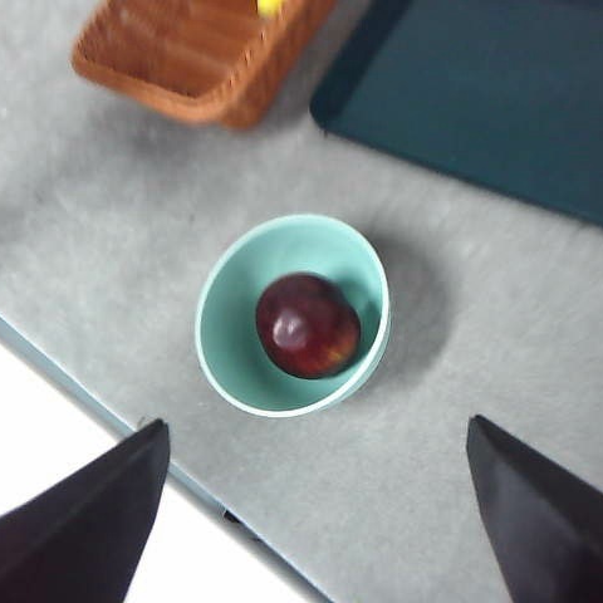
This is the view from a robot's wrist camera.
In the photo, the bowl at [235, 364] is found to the left of the gripper.
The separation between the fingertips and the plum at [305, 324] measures 7.4 inches.
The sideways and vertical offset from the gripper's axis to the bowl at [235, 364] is 2.0 inches left and 3.7 inches down.
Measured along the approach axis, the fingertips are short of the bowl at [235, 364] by 8.2 inches.
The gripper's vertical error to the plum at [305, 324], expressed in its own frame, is 2.1 inches down.
